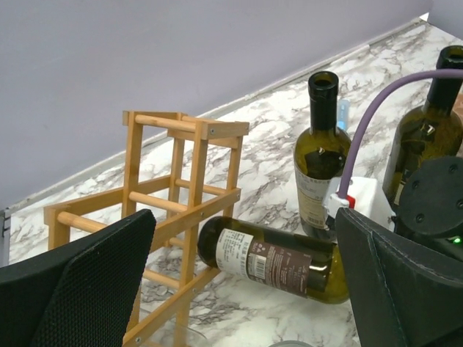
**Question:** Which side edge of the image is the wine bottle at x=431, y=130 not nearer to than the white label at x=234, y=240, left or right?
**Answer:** left

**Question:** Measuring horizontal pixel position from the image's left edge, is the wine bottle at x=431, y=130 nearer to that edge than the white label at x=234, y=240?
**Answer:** no

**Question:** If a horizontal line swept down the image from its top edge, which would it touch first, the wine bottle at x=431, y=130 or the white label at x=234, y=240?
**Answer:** the wine bottle

